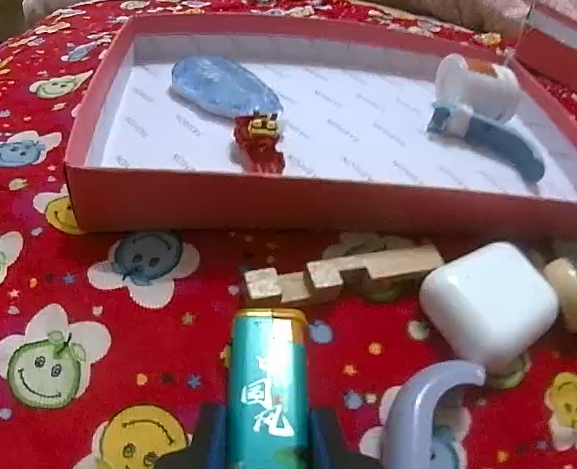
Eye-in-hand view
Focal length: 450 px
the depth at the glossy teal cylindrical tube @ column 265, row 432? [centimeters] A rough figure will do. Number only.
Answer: 10
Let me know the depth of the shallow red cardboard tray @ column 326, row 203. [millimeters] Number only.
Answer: 165
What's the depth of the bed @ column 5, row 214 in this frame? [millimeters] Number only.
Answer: 166
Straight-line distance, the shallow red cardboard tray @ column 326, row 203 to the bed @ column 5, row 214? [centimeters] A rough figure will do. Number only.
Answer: 14
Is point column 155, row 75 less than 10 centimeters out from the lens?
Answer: Nope.
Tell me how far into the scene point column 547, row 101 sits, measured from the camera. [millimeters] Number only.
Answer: 271
